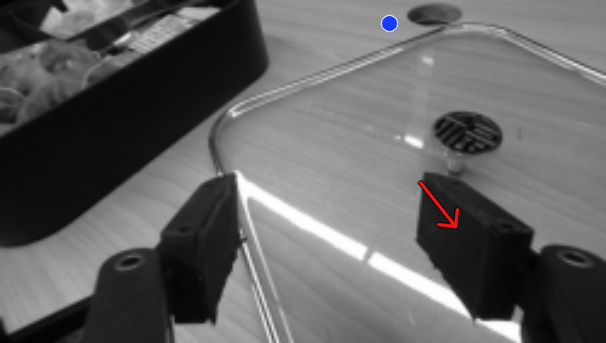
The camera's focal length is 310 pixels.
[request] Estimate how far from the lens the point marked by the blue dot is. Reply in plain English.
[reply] The point marked by the blue dot appears at a camera distance of 30.1cm.
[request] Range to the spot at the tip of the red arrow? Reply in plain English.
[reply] Looking through the camera, the spot at the tip of the red arrow is about 7.9cm away.
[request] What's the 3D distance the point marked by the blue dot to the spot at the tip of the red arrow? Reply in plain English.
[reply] distance from the point marked by the blue dot to the spot at the tip of the red arrow is roughly 27.6cm
